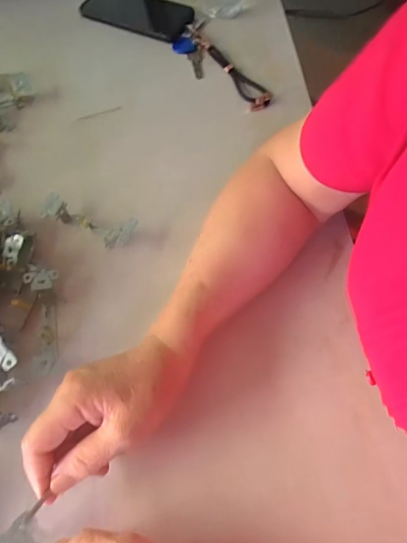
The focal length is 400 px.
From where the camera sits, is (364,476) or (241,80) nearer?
(364,476)

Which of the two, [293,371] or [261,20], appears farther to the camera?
[261,20]

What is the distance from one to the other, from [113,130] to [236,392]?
348mm

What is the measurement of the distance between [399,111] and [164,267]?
258 mm

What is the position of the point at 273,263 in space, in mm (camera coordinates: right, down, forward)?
(72, -8, 396)

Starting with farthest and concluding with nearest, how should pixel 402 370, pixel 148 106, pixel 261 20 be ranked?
pixel 261 20 > pixel 148 106 > pixel 402 370

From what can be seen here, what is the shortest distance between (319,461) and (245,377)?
0.096 metres

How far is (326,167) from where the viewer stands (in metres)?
0.330

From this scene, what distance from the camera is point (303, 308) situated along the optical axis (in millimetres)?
396

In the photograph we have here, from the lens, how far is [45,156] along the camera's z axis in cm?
50.1

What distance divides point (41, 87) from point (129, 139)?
6.22 inches

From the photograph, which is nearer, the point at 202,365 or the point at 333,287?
the point at 202,365

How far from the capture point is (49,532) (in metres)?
0.327

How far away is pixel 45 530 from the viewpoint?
32.8 cm

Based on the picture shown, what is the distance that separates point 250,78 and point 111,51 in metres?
0.271

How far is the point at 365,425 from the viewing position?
13.67 inches

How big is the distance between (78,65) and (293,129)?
0.499 m

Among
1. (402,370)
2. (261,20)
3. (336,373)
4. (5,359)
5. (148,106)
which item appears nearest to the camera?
(402,370)

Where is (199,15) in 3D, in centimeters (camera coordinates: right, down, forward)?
(-0.4, -38.5, 60.8)

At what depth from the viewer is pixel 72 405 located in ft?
0.967

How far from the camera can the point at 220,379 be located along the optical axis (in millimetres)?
358

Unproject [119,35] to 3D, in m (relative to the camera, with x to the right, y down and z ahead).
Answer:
(-0.129, -0.368, 0.640)

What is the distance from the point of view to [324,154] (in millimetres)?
327
